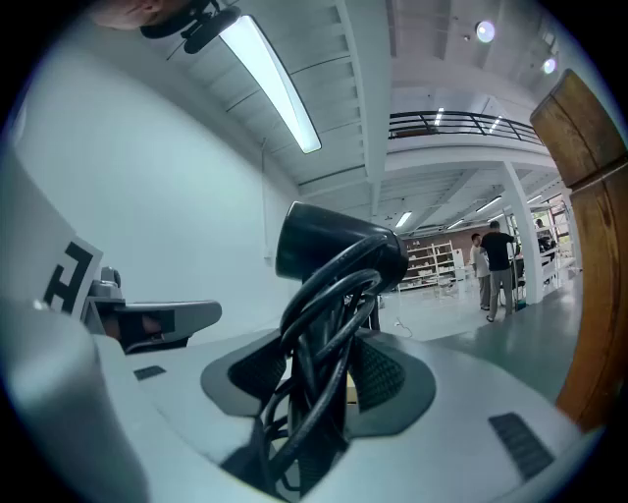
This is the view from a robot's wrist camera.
(1) At what distance from the camera does the spot at pixel (x=325, y=179) appear? Report lengths in meters.
Solution: Close to 2.19 meters.
(2) Figure out whether the spot at pixel (x=192, y=153) or the spot at pixel (x=256, y=236) is nearer the camera.
Solution: The nearer one is the spot at pixel (x=192, y=153).
(3) depth from camera for the spot at pixel (x=397, y=188)
Report lengths in meters.
Solution: 2.68 meters, roughly.
(4) How far off is the spot at pixel (x=340, y=204) from whoever took this picture? Report lengths in meters.
Solution: Approximately 3.26 meters.
(5) Which is nearest the camera out of the spot at pixel (x=297, y=157) and the spot at pixel (x=191, y=238)?
Solution: The spot at pixel (x=191, y=238) is closer to the camera.
